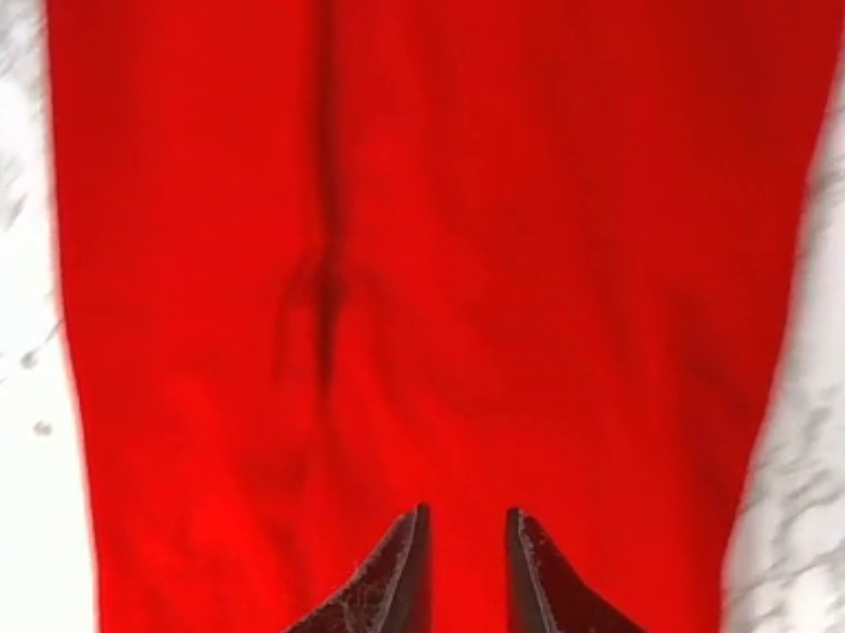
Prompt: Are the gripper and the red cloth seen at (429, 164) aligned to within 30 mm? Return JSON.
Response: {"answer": true}

